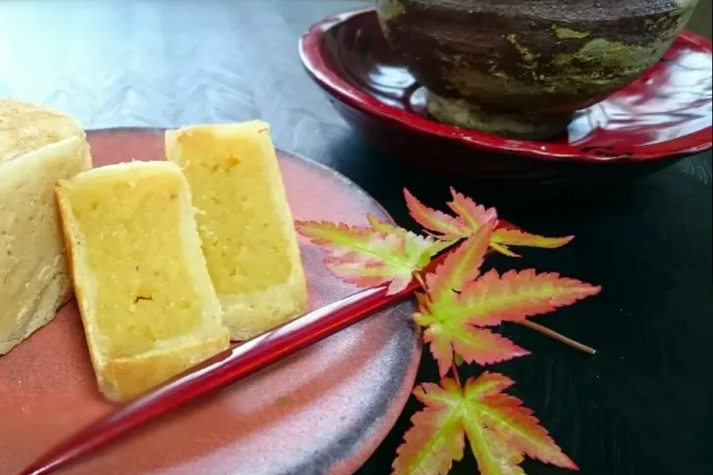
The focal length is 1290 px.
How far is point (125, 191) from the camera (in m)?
0.274
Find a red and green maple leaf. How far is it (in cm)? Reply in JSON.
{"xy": [491, 456], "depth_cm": 25.5}
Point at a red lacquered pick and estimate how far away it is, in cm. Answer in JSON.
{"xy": [214, 377], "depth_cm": 26.1}
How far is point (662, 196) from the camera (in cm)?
37.1
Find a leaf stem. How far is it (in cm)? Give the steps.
Pixel: (556, 336)
Opposite edges: (520, 320), (596, 352)
Size in the image = √((596 - 520)² + (352 - 320)²) = 82 px
Real size ≈ 1.9 cm
Depth = focal length × real size / size in the image = 1290 × 1.9 / 82 = 29.9 cm
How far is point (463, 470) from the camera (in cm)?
26.1
